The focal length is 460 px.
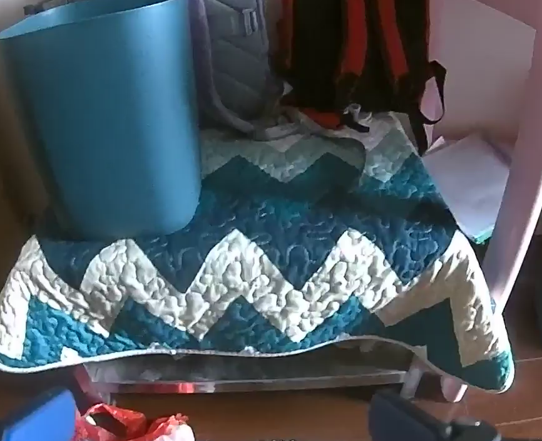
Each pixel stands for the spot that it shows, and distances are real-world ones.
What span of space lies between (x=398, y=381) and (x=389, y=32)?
60.1 cm

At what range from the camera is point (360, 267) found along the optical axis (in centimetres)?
56.3

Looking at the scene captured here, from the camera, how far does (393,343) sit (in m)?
0.75

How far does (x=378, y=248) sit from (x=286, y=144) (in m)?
0.29

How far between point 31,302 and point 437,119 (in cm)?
75.1

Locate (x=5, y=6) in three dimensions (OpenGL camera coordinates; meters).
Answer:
(-0.534, 0.473, -0.796)

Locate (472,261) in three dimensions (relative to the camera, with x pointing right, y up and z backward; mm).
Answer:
(258, -45, -559)

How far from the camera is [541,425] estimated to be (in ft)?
2.37

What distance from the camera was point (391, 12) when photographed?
0.76 m

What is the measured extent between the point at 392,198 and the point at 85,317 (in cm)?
45.6

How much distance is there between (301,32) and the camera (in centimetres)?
78.3

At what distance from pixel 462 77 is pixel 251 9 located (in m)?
0.50

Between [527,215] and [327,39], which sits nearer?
[527,215]

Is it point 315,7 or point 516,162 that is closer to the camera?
point 516,162

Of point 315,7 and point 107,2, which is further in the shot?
point 315,7

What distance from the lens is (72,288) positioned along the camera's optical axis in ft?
1.84

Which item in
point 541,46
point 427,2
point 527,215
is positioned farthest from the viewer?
point 427,2

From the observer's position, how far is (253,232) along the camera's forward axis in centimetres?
57.9

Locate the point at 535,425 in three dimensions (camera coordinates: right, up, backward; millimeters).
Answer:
(515, -363, -723)

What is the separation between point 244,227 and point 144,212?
12.5cm

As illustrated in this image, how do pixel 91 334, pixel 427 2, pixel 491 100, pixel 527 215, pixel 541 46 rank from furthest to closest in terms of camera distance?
pixel 491 100, pixel 427 2, pixel 91 334, pixel 527 215, pixel 541 46

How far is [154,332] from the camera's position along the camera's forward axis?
24.31 inches

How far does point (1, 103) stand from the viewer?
0.92 metres
